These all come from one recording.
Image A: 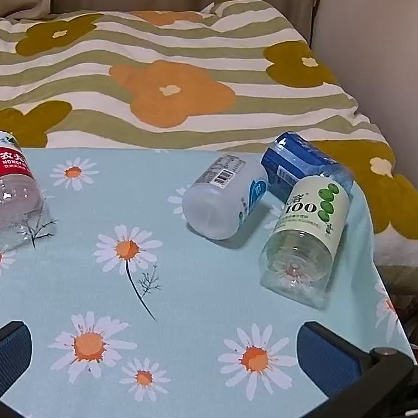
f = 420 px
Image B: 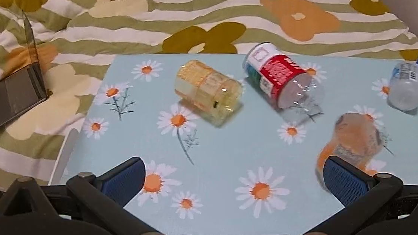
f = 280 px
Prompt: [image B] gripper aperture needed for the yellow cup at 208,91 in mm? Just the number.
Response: 59

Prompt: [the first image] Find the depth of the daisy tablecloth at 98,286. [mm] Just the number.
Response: 356

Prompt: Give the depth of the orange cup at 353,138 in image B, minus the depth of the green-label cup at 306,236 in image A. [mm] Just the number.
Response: -62

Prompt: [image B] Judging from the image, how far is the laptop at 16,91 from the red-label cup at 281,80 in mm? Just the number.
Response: 777

